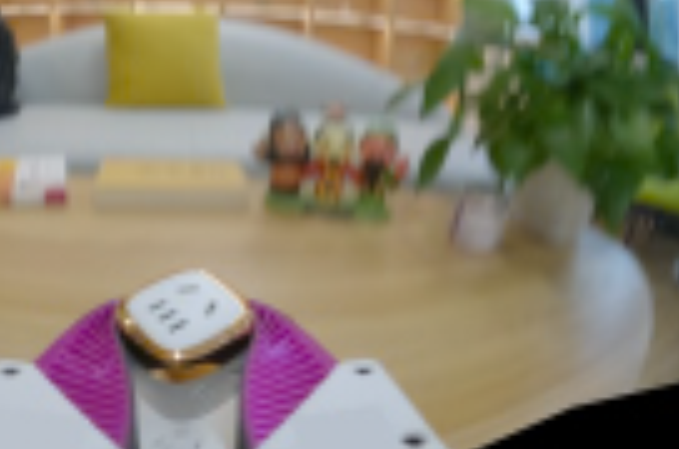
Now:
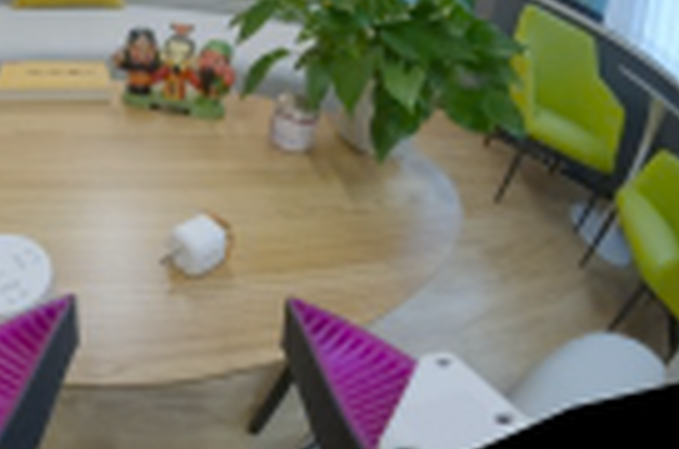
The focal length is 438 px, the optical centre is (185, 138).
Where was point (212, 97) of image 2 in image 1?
[376, 194]
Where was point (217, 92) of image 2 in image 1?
[383, 188]
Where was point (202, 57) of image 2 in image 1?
[364, 144]
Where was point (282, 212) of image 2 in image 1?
[501, 327]
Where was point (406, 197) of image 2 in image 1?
[601, 282]
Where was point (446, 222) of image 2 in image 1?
[638, 298]
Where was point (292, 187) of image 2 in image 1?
[498, 294]
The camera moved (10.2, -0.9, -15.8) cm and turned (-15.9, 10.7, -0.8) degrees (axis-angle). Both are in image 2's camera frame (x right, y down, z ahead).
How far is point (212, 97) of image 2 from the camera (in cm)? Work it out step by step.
Match in image 1: (376, 194)
Lens distortion: too large to triangulate
Depth ≈ 72.6 cm
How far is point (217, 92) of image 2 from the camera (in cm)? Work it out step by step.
Match in image 1: (383, 188)
Lens distortion: too large to triangulate
Depth ≈ 71.5 cm
